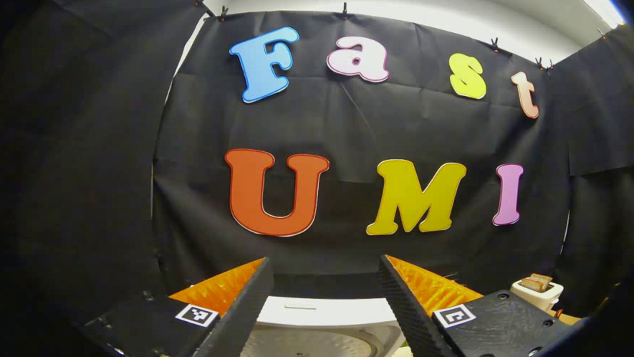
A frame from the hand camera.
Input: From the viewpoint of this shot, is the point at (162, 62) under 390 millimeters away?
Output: no
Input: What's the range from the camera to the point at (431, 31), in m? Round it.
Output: approximately 0.67 meters
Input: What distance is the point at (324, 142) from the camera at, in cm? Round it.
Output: approximately 66 centimeters
